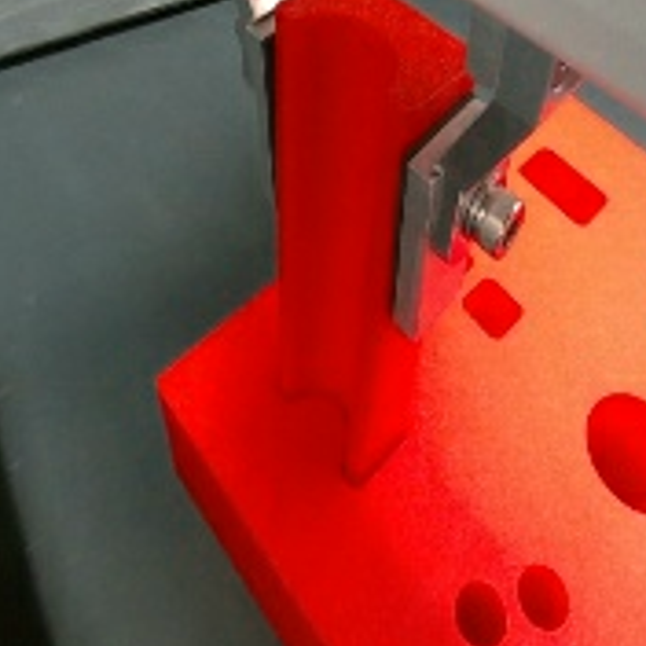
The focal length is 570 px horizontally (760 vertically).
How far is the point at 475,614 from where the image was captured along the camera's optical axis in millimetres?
166

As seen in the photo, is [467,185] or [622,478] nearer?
[467,185]

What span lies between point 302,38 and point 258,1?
1.8 centimetres

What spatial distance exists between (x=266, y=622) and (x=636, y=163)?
0.218 m

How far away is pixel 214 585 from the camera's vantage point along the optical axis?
208 mm

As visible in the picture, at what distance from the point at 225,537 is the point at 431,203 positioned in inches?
5.13

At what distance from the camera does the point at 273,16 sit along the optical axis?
129 millimetres

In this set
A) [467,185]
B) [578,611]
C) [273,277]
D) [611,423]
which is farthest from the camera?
[273,277]

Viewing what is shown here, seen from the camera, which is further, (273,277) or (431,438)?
(273,277)

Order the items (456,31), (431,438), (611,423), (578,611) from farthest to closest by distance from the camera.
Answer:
1. (456,31)
2. (611,423)
3. (431,438)
4. (578,611)

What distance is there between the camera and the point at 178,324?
0.263 meters

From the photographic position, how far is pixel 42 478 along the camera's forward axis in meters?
0.224

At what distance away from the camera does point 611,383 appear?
0.199 meters

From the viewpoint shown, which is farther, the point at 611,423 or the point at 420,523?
the point at 611,423

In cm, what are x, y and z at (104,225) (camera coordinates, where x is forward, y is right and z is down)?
(29.1, -11.0, -3.7)

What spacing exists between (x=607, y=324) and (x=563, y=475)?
56 millimetres

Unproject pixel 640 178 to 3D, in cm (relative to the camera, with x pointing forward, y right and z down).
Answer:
(25.3, 14.1, -4.8)

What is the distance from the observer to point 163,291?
27.3 centimetres

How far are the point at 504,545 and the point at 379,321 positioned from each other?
0.235ft

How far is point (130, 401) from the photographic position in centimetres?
24.3

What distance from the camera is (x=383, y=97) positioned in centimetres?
11.2

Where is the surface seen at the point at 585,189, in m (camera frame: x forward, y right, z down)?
(0.248, 0.114, -0.044)

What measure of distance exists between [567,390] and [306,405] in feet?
0.296
